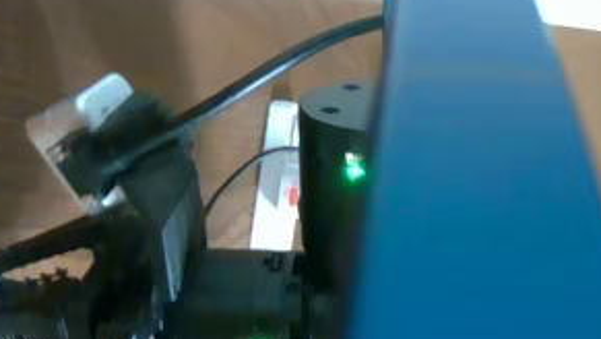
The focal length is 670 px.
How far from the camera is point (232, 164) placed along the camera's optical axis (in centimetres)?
59.4

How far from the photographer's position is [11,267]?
32.0 centimetres

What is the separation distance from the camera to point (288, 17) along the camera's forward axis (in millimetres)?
669

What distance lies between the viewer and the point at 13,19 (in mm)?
340

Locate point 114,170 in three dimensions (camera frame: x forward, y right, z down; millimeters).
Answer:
(249, -62, 1)

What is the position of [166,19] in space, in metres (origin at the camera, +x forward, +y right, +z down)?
(0.463, -0.082, -0.094)

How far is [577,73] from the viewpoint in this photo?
0.941 meters

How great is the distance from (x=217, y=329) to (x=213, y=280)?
0.066ft

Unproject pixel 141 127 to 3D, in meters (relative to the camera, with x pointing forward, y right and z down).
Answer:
(0.258, -0.055, -0.014)

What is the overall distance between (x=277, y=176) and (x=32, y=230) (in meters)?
0.293

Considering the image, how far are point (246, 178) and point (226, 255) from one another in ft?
1.106

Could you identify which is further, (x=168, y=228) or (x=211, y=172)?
(x=211, y=172)

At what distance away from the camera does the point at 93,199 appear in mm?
254

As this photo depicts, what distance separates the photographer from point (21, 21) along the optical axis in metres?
0.345

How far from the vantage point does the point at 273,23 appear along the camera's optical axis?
636 mm

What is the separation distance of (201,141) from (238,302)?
0.273 meters

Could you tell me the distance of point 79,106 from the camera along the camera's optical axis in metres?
0.244

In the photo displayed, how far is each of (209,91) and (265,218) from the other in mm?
159

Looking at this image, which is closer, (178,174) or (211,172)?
(178,174)

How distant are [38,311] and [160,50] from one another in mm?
235
